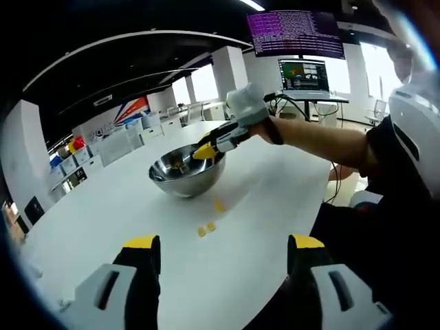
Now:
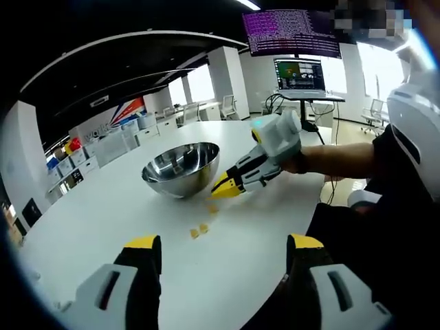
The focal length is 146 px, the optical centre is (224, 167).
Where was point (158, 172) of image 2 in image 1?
[165, 171]
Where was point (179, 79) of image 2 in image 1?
[183, 78]
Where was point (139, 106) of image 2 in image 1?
[143, 105]
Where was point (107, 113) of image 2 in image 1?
[111, 112]
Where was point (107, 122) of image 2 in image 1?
[111, 121]
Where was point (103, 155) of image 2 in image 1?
[107, 153]
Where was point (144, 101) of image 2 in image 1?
[148, 100]
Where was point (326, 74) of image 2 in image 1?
[330, 75]
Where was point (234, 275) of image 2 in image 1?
[241, 273]
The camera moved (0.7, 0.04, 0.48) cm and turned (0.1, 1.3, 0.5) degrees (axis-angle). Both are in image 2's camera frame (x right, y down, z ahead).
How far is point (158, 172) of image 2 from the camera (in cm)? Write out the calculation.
Same point in image 1: (165, 171)
Lens distortion: too large to triangulate
Estimated depth ≈ 36.5 cm
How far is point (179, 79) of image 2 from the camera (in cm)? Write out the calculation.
Same point in image 1: (183, 78)
Lens distortion: too large to triangulate
Estimated depth ≈ 541.3 cm
